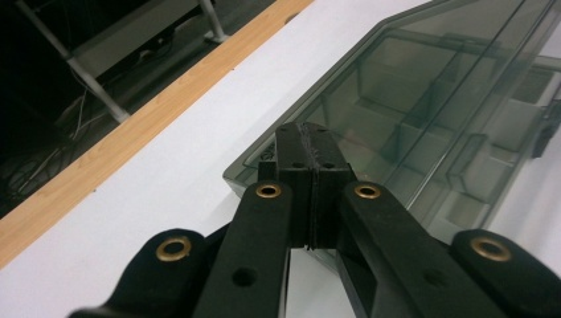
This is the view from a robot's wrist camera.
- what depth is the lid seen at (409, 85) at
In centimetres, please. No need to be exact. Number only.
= 21
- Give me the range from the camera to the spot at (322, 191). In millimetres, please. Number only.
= 87
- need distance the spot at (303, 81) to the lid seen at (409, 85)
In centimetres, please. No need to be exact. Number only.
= 12
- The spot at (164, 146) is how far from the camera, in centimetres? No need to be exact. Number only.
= 29
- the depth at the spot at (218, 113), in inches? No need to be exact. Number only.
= 12
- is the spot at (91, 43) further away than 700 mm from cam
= Yep
